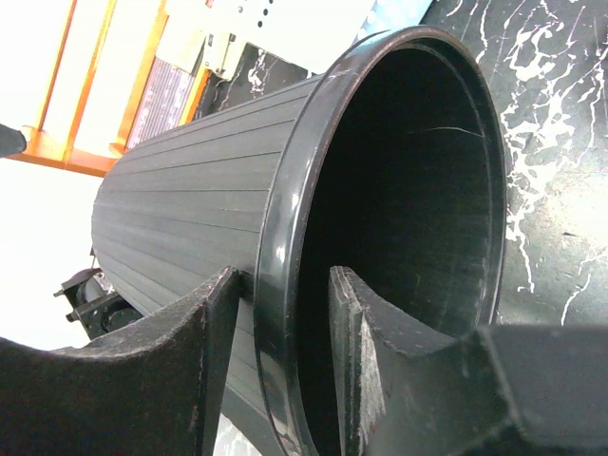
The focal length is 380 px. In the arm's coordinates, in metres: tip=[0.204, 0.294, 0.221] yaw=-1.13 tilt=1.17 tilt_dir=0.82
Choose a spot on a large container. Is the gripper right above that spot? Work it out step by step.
Large container: at (366, 168)
Spot straight below the gripper: (284, 273)
Offset right in the picture ≈ -0.020 m (as if seen from straight overhead; perspective puts the point's pixel right of the landing spot)
Offset up in the picture ≈ 0.075 m
Picture right, in the arm's axes = (cos(yaw), sin(yaw)) = (cos(-1.13), sin(-1.13)) = (0.427, -0.904)
Picture up, in the arm's axes = (-sin(yaw), cos(yaw)) = (0.904, 0.427)
Move = offset right × picture right + offset up × picture up = -0.020 × (0.427, -0.904) + 0.075 × (0.904, 0.427) = (0.059, 0.050) m
Target = tip + move = (0.204, 0.294) + (0.059, 0.050) = (0.263, 0.344) m
Length of the move = √(0.059² + 0.050²) = 0.077 m
Lined up (within 0.02 m)? 0.077 ≥ 0.02, so no
